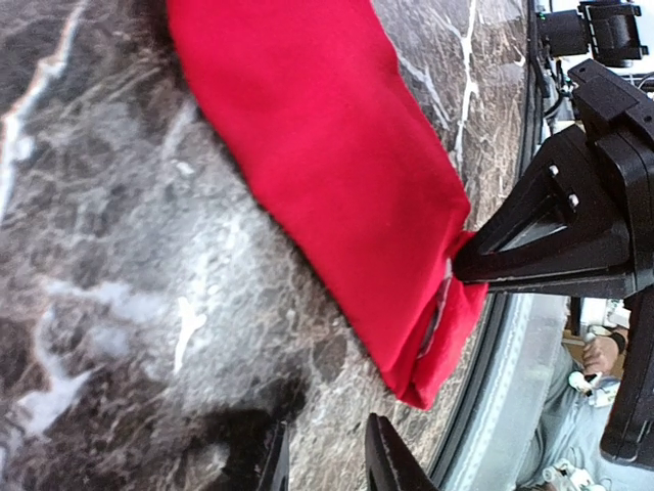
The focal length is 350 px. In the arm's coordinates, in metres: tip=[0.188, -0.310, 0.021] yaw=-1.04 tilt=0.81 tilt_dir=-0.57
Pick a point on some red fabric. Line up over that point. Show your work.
Red fabric: at (293, 79)
Spot straight below the gripper: (295, 412)
Error right in the image ≈ -0.004 m
Error up in the image ≈ 0.095 m
Image right, in the arm's axes = (cos(yaw), sin(yaw)) = (cos(-1.04), sin(-1.04)) = (0.506, -0.862)
Image up, in the arm's axes = (-sin(yaw), cos(yaw)) = (0.862, 0.506)
Move = error right * image right + error up * image up = -0.004 * (0.506, -0.862) + 0.095 * (0.862, 0.506) = (0.080, 0.052) m
Target = tip + move = (0.188, -0.310) + (0.080, 0.052) = (0.268, -0.258) m
Distance to move = sqrt(0.080^2 + 0.052^2) = 0.095 m
Lined up to begin with (within 0.02 m)? 0.095 >= 0.02, so no
